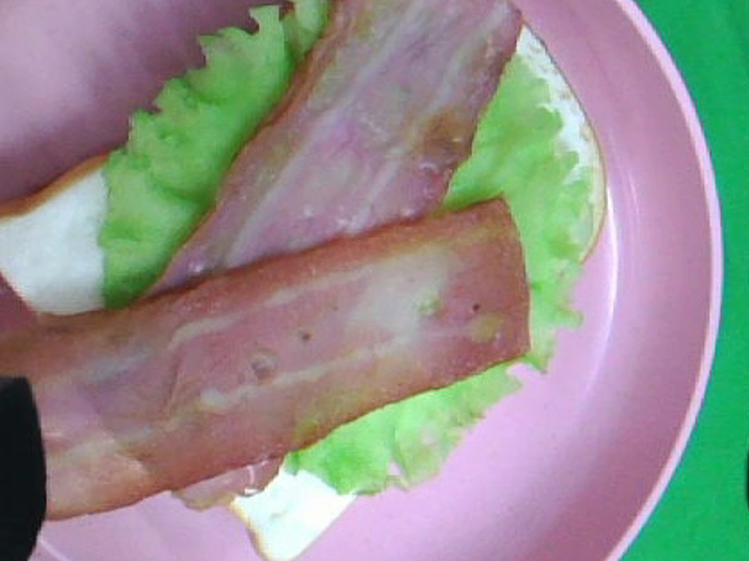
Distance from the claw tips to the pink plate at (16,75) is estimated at 4.9 inches.
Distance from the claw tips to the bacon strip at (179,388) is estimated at 3.4 inches.
